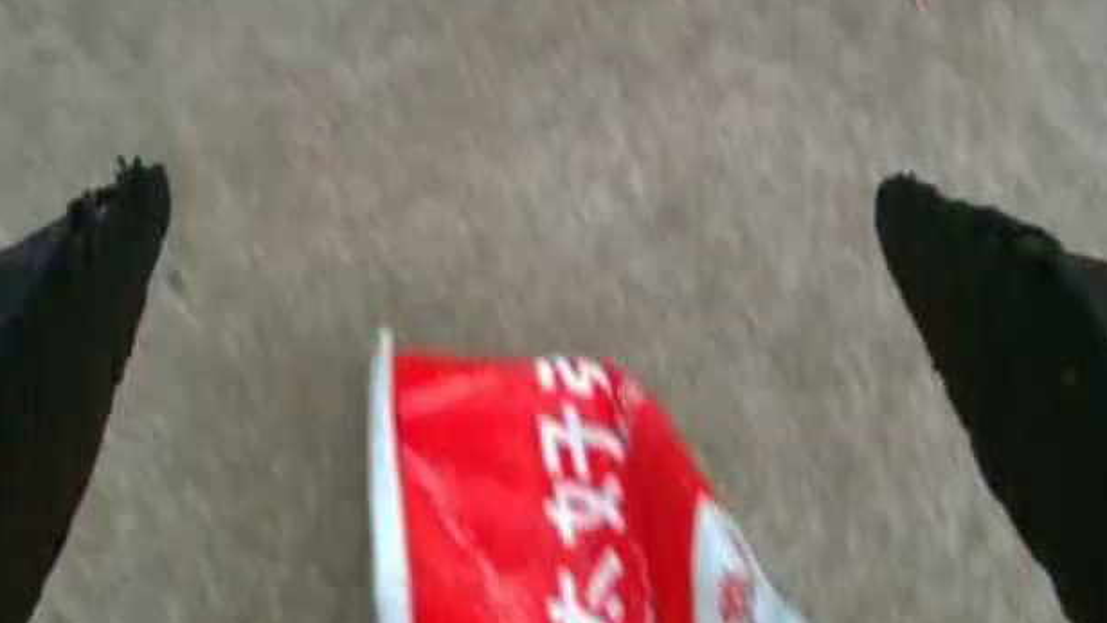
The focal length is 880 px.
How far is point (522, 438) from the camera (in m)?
0.194
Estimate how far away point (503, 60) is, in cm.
27.1
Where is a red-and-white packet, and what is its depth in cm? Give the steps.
Position in the image: (578, 614)
Edge pixels: (373, 550), (749, 550)
Size in pixels = 749 − 373 = 376 px
Actual size ≈ 7.6 cm
Depth = focal length × actual size / size in pixels = 880 × 7.6 / 376 = 17.8 cm
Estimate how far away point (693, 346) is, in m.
0.241
